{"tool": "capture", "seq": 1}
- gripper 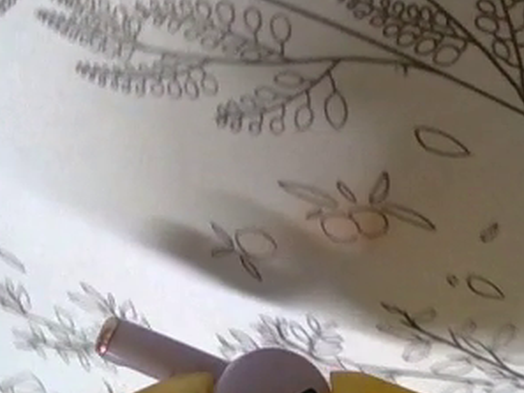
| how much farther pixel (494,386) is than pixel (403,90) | 3 cm |
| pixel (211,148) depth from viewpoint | 9 cm |
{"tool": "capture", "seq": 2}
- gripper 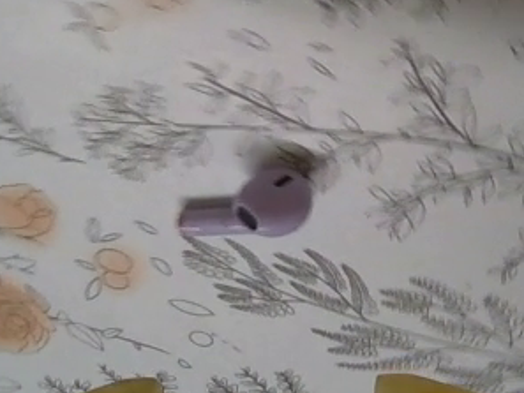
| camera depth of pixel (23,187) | 16 cm |
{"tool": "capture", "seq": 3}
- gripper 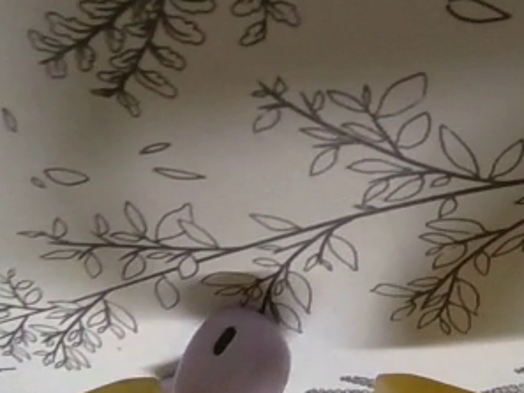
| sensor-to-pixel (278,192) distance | 8 cm |
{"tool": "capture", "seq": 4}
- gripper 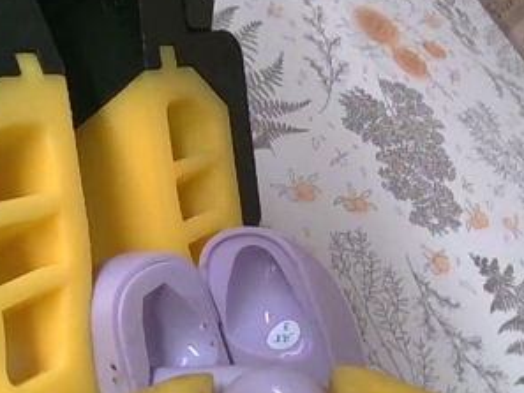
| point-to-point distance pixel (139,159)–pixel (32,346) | 3 cm |
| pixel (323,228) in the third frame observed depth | 8 cm |
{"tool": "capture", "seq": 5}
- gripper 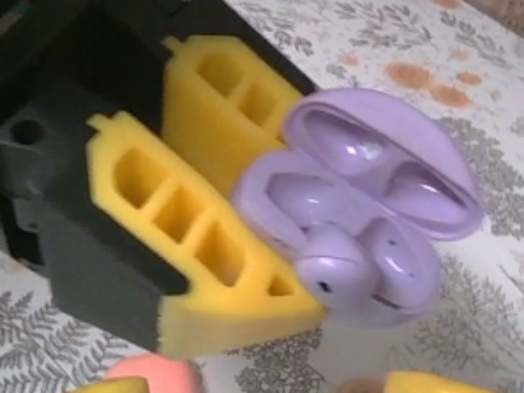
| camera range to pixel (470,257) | 45 cm |
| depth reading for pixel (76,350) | 37 cm |
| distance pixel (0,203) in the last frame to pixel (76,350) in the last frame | 23 cm |
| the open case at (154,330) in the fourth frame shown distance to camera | 11 cm |
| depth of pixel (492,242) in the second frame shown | 15 cm |
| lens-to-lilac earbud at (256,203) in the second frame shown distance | 14 cm |
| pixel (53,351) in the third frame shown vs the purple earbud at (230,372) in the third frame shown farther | Pixel (53,351) in the third frame shown |
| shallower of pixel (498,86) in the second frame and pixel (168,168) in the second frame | Pixel (498,86) in the second frame |
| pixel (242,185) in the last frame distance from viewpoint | 14 cm |
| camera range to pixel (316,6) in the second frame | 13 cm |
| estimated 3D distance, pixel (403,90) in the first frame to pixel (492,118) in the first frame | 1 cm |
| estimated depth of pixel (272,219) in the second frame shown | 14 cm |
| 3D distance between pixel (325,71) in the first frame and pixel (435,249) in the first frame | 3 cm |
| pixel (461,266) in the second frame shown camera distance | 16 cm |
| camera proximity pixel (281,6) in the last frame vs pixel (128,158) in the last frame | Pixel (128,158) in the last frame |
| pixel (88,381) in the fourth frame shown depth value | 10 cm |
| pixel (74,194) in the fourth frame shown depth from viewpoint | 10 cm |
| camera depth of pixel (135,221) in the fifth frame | 13 cm |
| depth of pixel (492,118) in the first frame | 7 cm |
